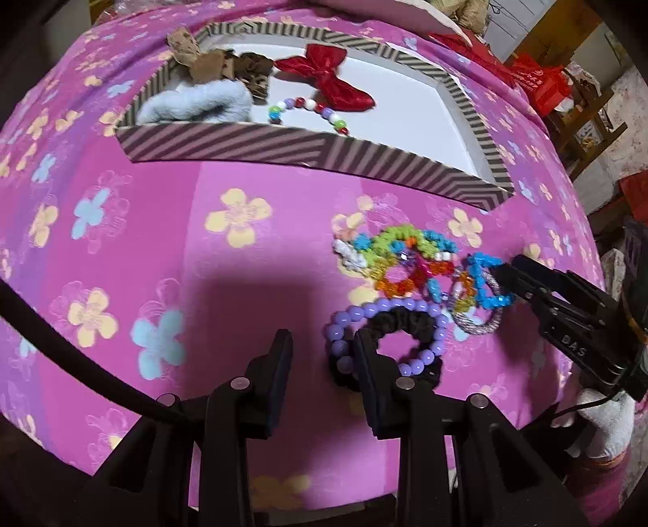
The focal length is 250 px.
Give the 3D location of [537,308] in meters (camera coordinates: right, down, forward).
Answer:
(0.161, 0.027, 0.136)

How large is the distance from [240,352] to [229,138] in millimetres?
127

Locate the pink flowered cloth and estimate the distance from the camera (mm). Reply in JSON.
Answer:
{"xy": [161, 251], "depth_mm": 126}

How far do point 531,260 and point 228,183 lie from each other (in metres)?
0.264

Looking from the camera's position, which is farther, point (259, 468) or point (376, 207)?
point (376, 207)

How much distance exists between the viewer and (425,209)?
0.184 m

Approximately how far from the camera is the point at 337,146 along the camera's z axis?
142 millimetres

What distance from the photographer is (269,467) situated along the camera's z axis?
10.6 centimetres

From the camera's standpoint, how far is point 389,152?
0.145 meters

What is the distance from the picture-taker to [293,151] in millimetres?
146

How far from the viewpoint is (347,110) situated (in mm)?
194

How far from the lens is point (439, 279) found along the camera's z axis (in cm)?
16.7

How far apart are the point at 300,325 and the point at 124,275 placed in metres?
0.113

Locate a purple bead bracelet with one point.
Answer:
(344, 320)

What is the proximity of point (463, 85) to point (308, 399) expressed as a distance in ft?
1.842

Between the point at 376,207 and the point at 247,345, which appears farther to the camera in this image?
the point at 376,207

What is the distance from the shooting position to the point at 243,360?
12.2 cm

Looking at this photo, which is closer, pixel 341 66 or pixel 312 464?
pixel 312 464

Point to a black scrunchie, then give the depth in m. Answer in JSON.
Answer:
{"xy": [400, 322], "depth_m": 0.136}

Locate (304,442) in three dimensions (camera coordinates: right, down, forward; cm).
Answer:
(-1.1, 9.5, 11.6)
